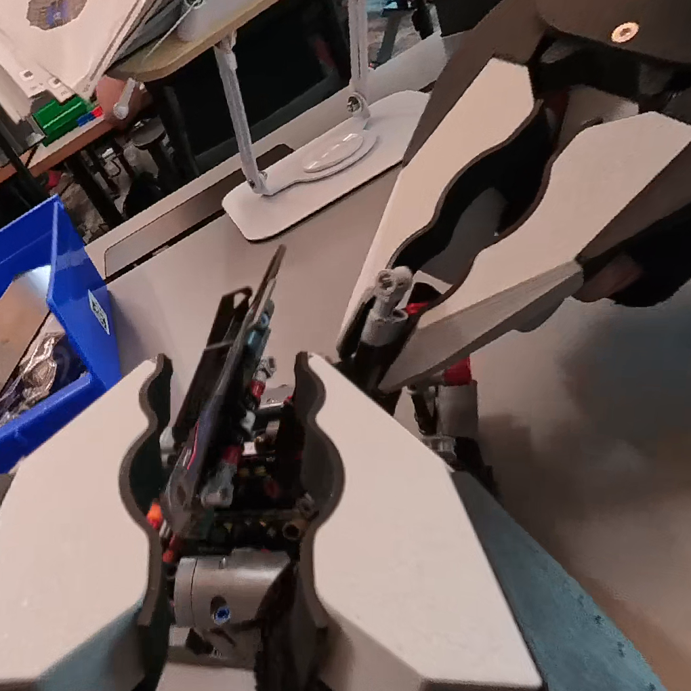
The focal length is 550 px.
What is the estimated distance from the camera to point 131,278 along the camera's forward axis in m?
0.56

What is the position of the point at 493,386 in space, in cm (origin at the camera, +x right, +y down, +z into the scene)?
(6.5, 2.3, 27.6)

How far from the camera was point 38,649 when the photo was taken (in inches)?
2.15

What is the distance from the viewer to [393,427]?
0.11 metres

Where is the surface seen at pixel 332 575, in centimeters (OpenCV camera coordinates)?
(-0.2, 3.2, 7.2)

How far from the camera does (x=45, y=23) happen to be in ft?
1.23

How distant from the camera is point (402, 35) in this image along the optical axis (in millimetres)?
3805

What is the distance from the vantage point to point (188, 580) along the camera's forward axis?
7.13 inches

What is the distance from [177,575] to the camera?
0.18m

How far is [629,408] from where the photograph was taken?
0.800 ft

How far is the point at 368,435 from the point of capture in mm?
103

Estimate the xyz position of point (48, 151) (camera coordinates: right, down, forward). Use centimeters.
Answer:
(-94.9, -60.4, 166.0)
